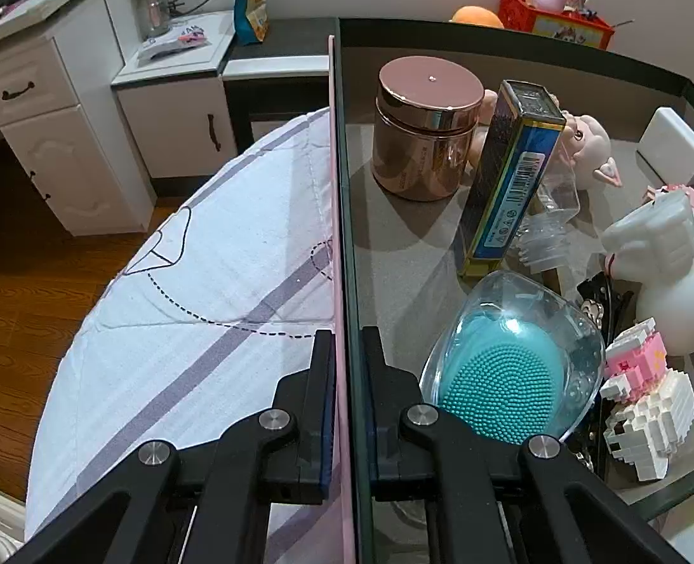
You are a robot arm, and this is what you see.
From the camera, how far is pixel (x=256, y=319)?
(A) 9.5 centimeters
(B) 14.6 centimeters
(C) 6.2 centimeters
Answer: (B) 14.6 centimeters
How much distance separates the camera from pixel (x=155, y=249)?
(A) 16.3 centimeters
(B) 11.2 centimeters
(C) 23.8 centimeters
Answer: (A) 16.3 centimeters
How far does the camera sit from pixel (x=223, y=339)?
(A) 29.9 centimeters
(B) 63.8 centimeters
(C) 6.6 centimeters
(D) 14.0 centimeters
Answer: (D) 14.0 centimeters
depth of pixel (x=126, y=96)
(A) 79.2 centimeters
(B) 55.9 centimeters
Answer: (A) 79.2 centimeters
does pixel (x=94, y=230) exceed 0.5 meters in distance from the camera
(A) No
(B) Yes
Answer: (B) Yes
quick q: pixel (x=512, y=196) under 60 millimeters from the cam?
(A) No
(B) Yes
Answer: (A) No
